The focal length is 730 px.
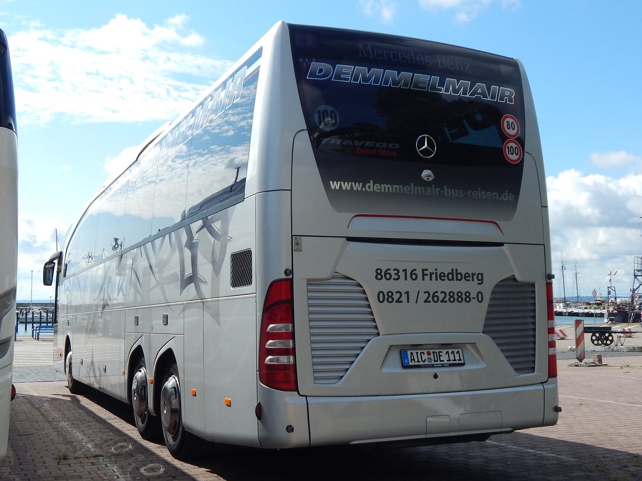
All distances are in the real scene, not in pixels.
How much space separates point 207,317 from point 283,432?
1683 millimetres

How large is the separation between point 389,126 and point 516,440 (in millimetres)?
5066

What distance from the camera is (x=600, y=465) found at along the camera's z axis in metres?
7.42

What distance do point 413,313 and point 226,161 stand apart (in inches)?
84.9

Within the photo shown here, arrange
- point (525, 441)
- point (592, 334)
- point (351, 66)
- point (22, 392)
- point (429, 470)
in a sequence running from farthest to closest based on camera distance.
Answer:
1. point (592, 334)
2. point (22, 392)
3. point (525, 441)
4. point (429, 470)
5. point (351, 66)

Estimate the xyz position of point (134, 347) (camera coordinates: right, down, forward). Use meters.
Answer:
(-2.42, 1.39, 9.46)

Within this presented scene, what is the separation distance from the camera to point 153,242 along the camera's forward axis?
881cm

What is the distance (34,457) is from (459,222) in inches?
213

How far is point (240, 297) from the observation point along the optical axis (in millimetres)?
5989

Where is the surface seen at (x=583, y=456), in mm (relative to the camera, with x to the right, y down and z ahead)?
(2865, 2359, 7971)

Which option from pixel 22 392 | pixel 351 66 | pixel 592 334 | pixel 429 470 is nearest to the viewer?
pixel 351 66

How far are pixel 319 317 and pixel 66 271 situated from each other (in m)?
11.6

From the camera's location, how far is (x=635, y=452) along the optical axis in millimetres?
8179

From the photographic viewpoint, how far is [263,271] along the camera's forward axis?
5.65 metres

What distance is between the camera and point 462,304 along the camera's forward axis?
6274mm

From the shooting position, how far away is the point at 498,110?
22.5ft

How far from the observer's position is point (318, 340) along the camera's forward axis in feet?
18.6

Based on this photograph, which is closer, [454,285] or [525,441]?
[454,285]

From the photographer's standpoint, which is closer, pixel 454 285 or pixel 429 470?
pixel 454 285

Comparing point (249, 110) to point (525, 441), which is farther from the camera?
point (525, 441)

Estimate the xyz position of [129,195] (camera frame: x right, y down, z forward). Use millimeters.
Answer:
(-2741, -639, 10449)

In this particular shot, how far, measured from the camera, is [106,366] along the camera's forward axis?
37.0ft

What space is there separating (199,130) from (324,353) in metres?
3.16
